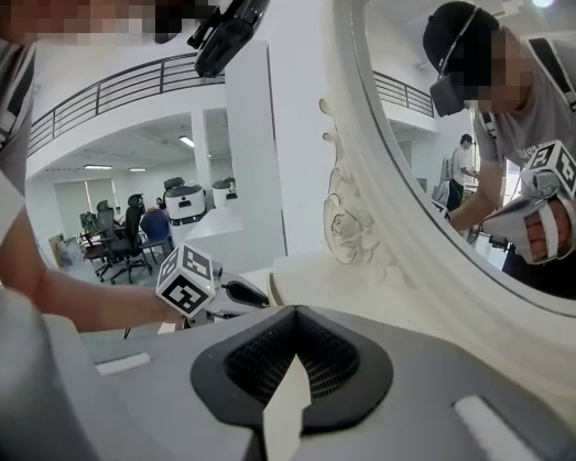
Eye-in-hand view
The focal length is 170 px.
What's the depth to the spot at pixel 319,201?
A. 469 mm
B. 2880 mm
C. 1573 mm
D. 859 mm
Answer:
A
The spot at pixel 156,173 vs the spot at pixel 389,201, which is nearer the lens?
A. the spot at pixel 156,173
B. the spot at pixel 389,201
Answer:
B
Ranking the spot at pixel 345,255 and the spot at pixel 402,316 by distance from the camera, which comes out farther?
A. the spot at pixel 402,316
B. the spot at pixel 345,255
Answer:
B
Let me know the depth of the spot at pixel 271,166.
A. 1661 mm
B. 941 mm
Answer:
B
